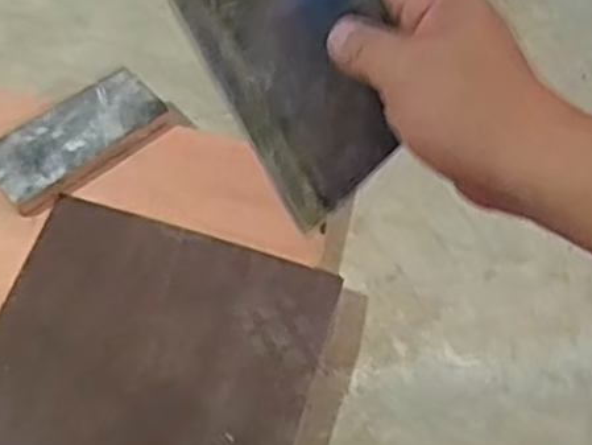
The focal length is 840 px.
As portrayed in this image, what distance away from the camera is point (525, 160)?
351mm

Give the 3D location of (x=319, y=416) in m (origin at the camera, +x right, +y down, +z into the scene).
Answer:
(0.023, 0.189, 0.815)

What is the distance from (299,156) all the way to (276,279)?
419 millimetres

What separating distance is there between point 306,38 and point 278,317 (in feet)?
1.471

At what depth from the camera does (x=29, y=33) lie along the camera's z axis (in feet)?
3.572

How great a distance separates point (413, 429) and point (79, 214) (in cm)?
40.2

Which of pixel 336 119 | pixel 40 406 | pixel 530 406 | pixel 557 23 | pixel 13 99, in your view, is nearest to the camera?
pixel 336 119

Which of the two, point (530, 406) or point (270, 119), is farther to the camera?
point (530, 406)

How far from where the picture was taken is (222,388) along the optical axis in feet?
2.552

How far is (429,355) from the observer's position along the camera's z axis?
87.1 centimetres

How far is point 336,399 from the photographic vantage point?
0.830m

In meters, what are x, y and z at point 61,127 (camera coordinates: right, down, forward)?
(-0.255, -0.103, 0.907)

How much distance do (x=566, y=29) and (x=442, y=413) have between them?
0.578 metres

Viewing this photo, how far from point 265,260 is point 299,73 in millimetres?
448

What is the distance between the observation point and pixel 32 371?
76.2 centimetres

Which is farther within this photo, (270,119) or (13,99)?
(13,99)

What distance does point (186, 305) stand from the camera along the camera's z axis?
822 mm

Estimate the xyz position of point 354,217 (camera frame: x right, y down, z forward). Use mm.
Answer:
(63, -5, 945)

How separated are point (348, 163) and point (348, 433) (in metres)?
0.444

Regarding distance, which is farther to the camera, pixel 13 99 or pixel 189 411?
pixel 13 99

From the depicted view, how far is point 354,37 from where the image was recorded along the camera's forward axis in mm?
393

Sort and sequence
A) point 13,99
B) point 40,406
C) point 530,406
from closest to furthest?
point 40,406 → point 530,406 → point 13,99

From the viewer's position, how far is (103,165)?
897 millimetres
